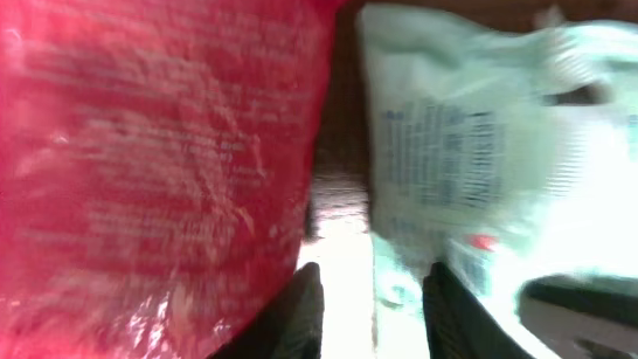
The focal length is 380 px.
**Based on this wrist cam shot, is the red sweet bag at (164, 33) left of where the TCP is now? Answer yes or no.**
Yes.

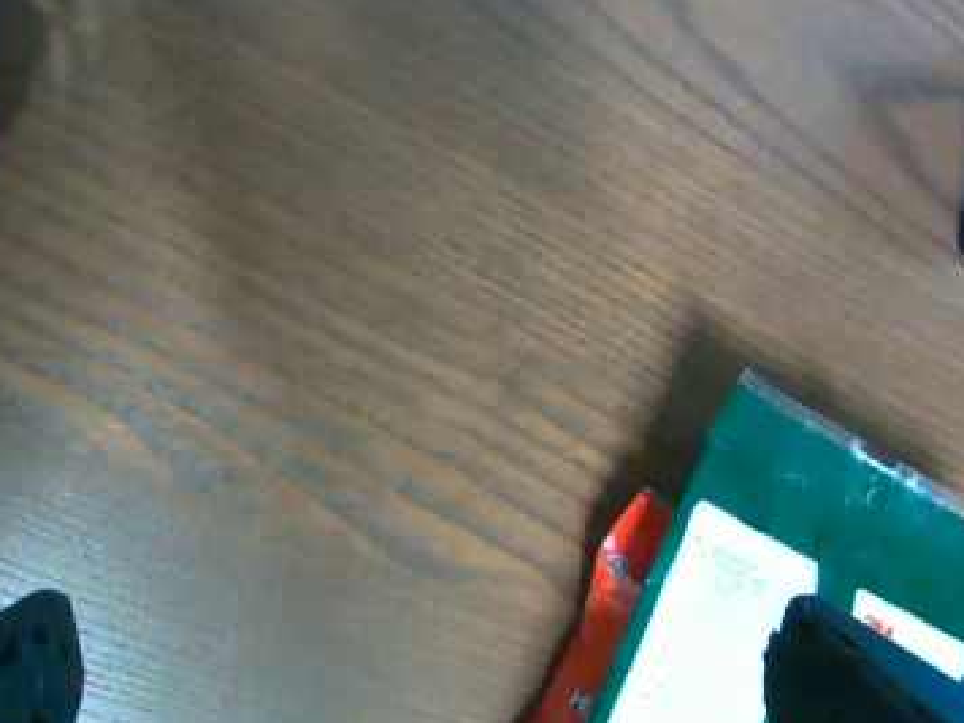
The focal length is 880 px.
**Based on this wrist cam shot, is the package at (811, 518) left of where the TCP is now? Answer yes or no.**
No.

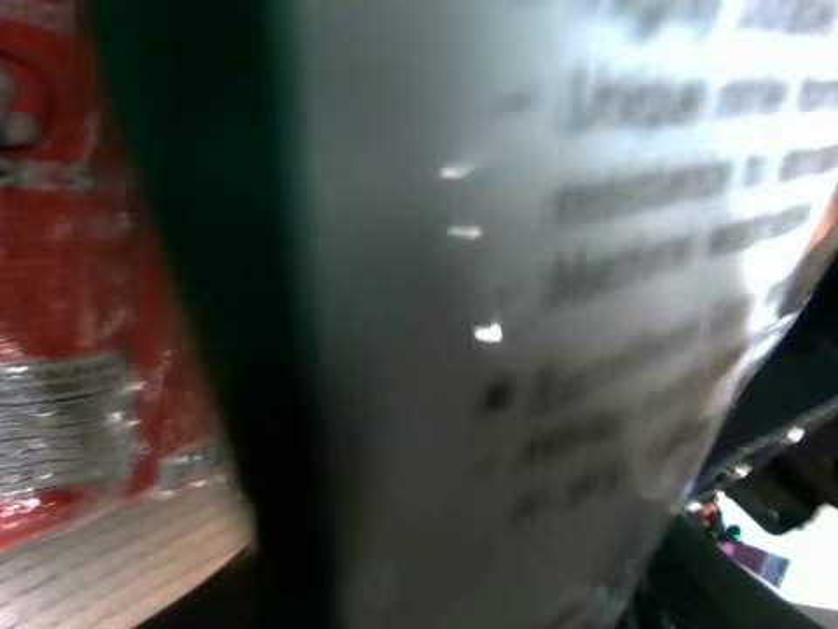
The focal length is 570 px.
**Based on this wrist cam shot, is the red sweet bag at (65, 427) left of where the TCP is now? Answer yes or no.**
Yes.

